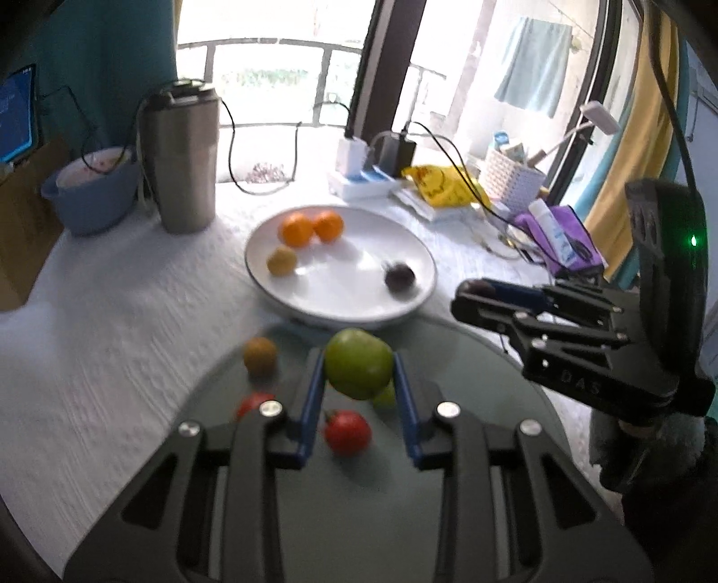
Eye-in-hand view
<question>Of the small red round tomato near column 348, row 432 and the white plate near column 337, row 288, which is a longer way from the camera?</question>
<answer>The white plate.</answer>
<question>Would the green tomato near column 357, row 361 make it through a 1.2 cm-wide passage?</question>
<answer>No.</answer>
